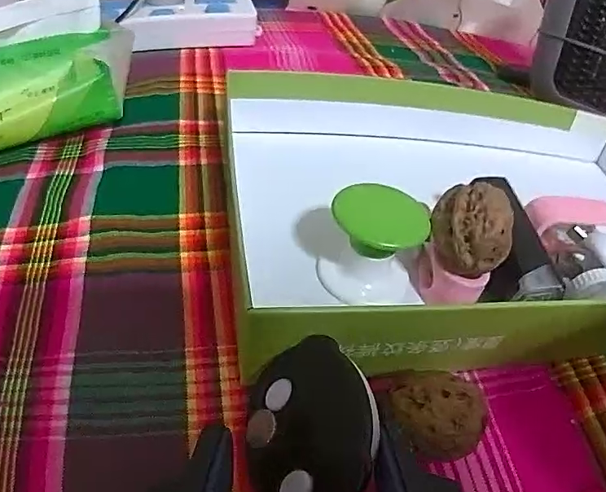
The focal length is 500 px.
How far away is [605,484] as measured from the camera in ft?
0.425

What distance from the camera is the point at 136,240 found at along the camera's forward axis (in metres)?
0.186

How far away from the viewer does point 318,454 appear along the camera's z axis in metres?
0.109

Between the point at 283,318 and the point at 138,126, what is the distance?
0.173m

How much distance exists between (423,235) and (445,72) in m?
0.266

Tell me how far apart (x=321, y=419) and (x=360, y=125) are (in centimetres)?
17.8

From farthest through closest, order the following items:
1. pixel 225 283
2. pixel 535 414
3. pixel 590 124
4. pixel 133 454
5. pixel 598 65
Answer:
1. pixel 598 65
2. pixel 590 124
3. pixel 225 283
4. pixel 535 414
5. pixel 133 454

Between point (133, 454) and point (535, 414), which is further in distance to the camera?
point (535, 414)

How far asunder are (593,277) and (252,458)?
0.451 ft

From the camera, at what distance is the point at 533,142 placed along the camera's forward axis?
27.5cm

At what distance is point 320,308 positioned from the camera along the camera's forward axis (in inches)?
4.92

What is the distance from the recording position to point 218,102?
0.926 ft

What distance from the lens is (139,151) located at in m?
0.233

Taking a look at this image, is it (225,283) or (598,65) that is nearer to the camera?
(225,283)

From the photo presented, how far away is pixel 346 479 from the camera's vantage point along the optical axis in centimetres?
10.3

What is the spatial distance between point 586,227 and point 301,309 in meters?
0.151

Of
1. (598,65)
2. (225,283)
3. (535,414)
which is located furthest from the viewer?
(598,65)

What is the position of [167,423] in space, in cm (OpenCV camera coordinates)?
(-3.9, 5.0, 13.3)

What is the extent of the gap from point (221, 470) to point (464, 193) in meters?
0.114

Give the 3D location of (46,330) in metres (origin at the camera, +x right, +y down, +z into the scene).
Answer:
(-0.087, 0.026, 0.152)

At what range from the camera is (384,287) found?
0.178 metres

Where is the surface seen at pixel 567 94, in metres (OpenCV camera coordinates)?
(0.205, -0.124, 0.343)

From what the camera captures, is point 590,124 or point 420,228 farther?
point 590,124
